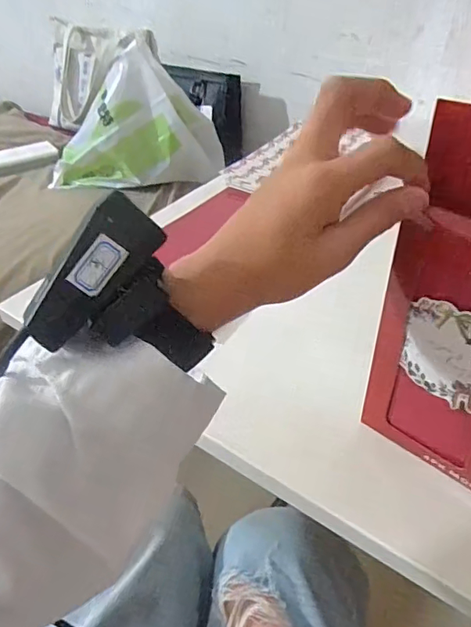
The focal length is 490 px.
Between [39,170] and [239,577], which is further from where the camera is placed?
[39,170]

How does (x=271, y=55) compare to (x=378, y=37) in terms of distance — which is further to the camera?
(x=271, y=55)

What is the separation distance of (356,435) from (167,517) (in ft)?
0.556

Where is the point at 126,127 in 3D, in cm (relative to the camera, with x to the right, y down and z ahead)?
(-19.5, -33.3, 86.6)

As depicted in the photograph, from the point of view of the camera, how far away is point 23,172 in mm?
1019

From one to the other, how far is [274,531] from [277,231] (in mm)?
271

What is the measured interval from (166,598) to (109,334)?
0.255 metres

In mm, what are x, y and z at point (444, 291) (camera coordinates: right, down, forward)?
(111, -12, 258)

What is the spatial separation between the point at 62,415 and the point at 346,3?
37.25 inches

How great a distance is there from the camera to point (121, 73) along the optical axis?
82.8 cm

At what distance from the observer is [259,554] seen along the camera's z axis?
14.86 inches

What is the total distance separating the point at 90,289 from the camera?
0.200m

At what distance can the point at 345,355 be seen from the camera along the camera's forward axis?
0.376 metres

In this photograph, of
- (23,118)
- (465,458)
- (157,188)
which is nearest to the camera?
(465,458)

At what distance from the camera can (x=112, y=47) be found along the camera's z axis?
1.074 metres

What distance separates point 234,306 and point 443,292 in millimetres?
112

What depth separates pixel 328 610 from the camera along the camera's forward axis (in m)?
0.356

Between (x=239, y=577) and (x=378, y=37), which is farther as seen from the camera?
(x=378, y=37)

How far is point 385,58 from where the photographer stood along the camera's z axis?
86.0cm

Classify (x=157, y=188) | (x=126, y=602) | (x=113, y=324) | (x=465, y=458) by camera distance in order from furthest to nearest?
1. (x=157, y=188)
2. (x=126, y=602)
3. (x=465, y=458)
4. (x=113, y=324)

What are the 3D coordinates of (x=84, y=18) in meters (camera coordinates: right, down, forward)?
(-0.384, -0.754, 1.240)

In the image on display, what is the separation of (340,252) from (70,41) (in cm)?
120.5

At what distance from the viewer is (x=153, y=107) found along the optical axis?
857 millimetres
